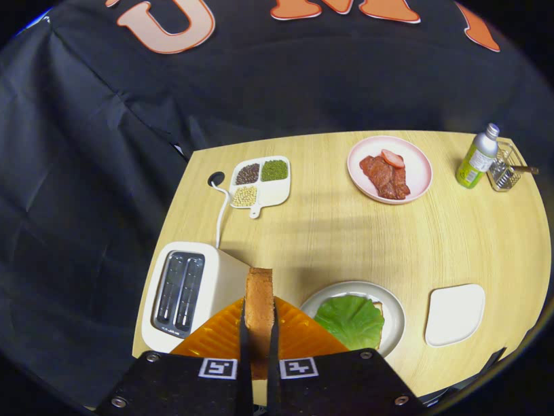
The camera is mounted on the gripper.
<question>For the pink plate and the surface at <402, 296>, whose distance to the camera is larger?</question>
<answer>Between the pink plate and the surface at <402, 296>, the object deeper in the scene is the pink plate.</answer>
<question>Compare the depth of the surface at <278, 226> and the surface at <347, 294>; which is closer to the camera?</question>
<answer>Of the two, the surface at <278, 226> and the surface at <347, 294>, the one nearest the camera is the surface at <347, 294>.</answer>
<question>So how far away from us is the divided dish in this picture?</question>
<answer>The picture puts the divided dish at a depth of 56.0 centimetres.</answer>
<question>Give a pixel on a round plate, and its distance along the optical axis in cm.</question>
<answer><395, 310>, 31.2 centimetres</answer>
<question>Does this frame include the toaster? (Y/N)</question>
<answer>Y</answer>
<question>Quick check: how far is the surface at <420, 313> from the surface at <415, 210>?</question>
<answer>As the crow flies, the surface at <420, 313> to the surface at <415, 210> is 24.8 centimetres.</answer>
